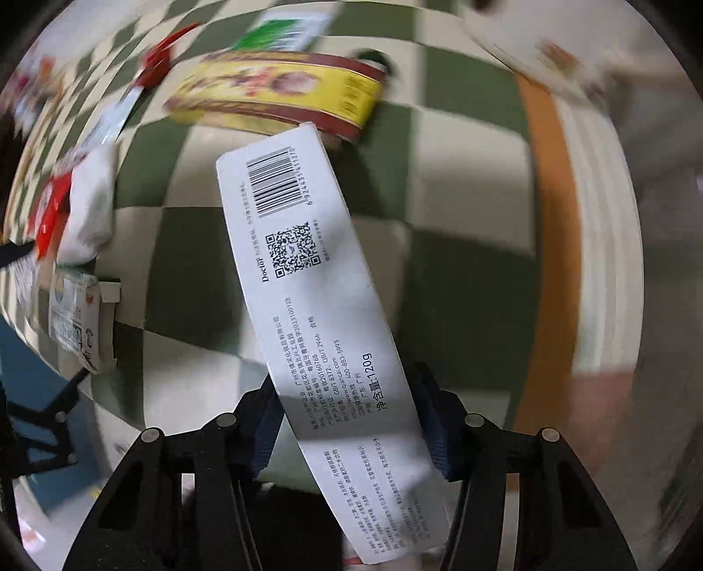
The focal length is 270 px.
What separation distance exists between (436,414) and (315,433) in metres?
0.046

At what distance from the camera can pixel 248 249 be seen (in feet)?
0.320

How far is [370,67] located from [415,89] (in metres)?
0.039

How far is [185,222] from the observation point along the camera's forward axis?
149 millimetres

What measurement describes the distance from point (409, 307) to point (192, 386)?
13.9cm

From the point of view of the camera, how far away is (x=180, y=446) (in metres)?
0.065

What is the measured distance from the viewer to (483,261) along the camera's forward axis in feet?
0.454

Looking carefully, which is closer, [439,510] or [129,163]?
[439,510]

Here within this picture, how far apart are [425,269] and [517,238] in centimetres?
6.3

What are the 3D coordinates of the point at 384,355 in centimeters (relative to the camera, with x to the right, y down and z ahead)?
(1.4, 2.0, 9.8)

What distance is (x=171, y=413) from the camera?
5.85 inches

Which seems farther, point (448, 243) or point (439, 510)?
point (448, 243)

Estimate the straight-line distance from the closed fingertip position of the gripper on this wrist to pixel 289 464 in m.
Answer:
0.071

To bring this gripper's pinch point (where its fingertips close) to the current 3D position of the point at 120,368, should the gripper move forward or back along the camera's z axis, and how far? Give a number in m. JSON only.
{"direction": "forward", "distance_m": 0.023}

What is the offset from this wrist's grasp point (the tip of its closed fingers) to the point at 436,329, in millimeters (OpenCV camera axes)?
(46, -22, 11)

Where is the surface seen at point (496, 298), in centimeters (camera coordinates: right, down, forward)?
(8.3, -0.2, 13.8)

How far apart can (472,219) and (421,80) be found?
0.111 metres

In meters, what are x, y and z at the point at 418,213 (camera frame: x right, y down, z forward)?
(0.039, -0.048, 0.141)

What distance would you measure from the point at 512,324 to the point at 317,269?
115 mm

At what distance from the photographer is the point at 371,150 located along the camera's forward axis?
0.143m

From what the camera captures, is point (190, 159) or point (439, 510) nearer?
point (439, 510)

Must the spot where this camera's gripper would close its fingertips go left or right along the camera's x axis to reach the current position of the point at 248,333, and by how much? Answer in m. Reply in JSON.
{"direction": "left", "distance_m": 0.055}

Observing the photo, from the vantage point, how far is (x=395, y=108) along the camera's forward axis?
14.2 cm

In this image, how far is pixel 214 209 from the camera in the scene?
0.147 metres

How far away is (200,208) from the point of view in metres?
0.148
